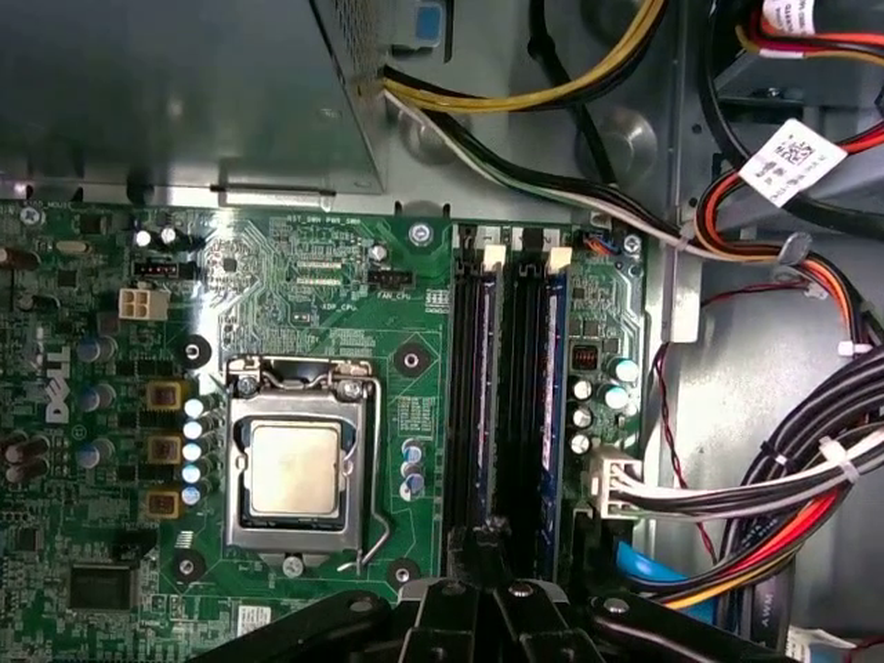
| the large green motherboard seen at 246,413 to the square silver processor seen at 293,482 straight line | 2.8 cm |
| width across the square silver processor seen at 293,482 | 3.0 cm |
